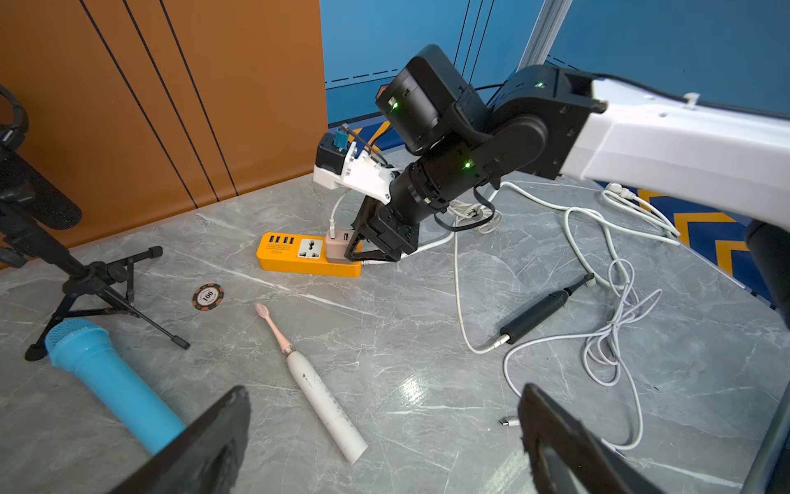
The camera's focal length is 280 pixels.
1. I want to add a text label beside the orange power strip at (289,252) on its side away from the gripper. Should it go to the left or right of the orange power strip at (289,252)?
left
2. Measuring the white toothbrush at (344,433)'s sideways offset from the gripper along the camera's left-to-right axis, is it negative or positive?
negative
